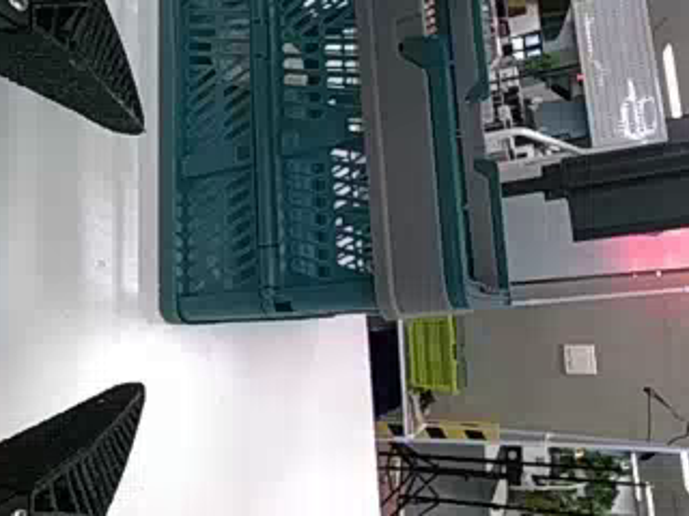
Is the spot at pixel 173,340 in front of the spot at pixel 349,336, as seen from the camera?
Yes.
Please identify which of the spot at pixel 677,222 and the spot at pixel 496,422 is nearest the camera.
It looks like the spot at pixel 677,222 is nearer.
I need to know: is the spot at pixel 205,231 over 0.2 metres from the camera?
Yes.
How far are the spot at pixel 457,325 and the spot at pixel 496,422 from each other?
0.51 metres
Looking at this photo, what's the depth of the spot at pixel 625,437?
1.94 metres or so.
depth of the spot at pixel 457,325
About 2.08 metres from the camera.
